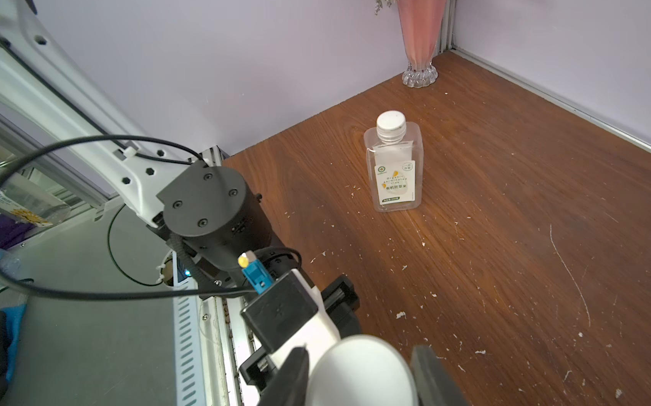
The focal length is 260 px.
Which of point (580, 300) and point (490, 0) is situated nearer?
point (580, 300)

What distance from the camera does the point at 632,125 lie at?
42.2 centimetres

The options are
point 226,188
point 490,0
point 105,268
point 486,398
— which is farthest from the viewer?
point 490,0

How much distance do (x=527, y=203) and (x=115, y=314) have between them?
72.1 cm

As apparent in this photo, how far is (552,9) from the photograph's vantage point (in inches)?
18.65

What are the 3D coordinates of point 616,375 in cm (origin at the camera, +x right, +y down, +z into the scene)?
(32.8, 18.3, 25.1)

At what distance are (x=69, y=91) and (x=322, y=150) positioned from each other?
0.428 m

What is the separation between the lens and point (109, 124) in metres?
0.248

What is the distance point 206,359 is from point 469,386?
35.6 centimetres

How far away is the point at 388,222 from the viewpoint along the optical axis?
0.446 meters

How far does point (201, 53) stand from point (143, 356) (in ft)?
1.731

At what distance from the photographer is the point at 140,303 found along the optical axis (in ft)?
1.547

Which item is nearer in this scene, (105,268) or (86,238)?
(105,268)

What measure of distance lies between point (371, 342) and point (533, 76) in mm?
731

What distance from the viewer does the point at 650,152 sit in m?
0.399

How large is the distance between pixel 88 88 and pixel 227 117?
0.437 meters

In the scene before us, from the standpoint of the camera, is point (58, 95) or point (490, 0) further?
point (490, 0)

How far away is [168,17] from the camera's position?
520 millimetres

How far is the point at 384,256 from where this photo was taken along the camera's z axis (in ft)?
1.345

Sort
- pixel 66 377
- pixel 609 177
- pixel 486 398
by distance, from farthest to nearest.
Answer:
pixel 66 377, pixel 609 177, pixel 486 398

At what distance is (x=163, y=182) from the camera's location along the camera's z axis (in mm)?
254

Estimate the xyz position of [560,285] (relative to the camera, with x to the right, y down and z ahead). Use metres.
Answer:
(0.322, 0.106, 0.319)

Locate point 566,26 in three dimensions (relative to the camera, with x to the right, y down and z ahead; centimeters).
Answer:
(46.0, -31.5, 46.1)
